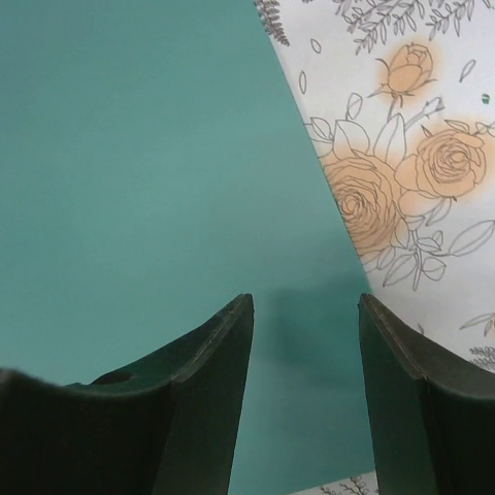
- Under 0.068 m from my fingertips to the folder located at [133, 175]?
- no
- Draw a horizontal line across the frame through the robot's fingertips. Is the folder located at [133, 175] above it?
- yes
